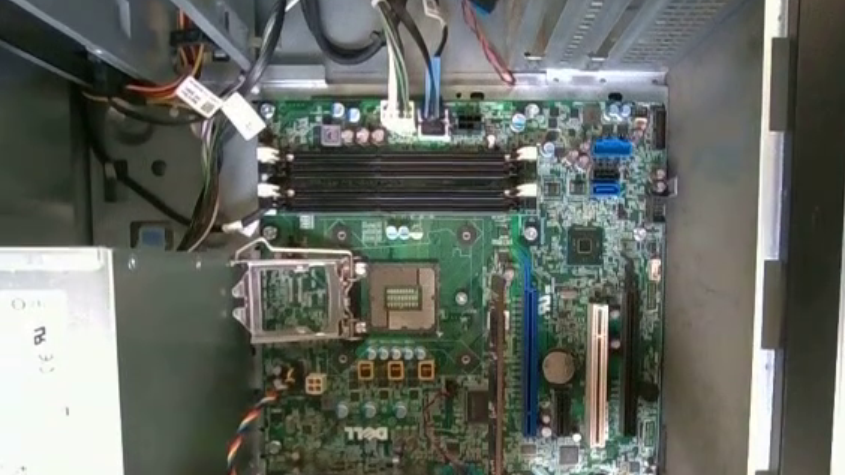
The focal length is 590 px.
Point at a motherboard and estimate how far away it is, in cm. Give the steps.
Pixel: (454, 310)
Edge pixels: (246, 286), (660, 302)
Size in the image = √((660 − 246)² + (302 − 286)²) = 414 px
Actual size ≈ 24.5 cm
Depth = focal length × actual size / size in the image = 590 × 24.5 / 414 = 34.9 cm
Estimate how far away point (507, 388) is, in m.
0.364
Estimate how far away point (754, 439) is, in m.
0.216
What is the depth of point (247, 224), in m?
0.345
